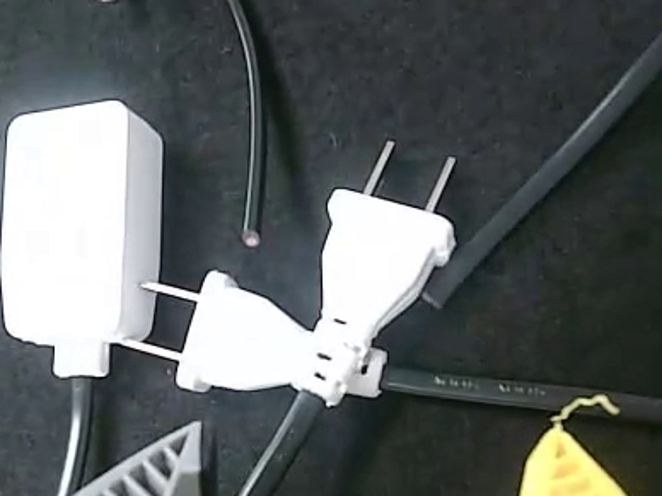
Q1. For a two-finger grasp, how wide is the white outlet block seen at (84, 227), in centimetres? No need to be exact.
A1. About 3 cm across.

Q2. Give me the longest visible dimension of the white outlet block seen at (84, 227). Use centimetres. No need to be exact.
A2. Around 6 cm, longest side.

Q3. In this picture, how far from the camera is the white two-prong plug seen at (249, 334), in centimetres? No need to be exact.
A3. 14 cm, roughly.

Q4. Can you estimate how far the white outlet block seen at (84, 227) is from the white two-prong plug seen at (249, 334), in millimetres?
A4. My estimate is 43 mm.

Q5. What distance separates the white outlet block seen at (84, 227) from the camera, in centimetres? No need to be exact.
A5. Estimated at 16 cm.

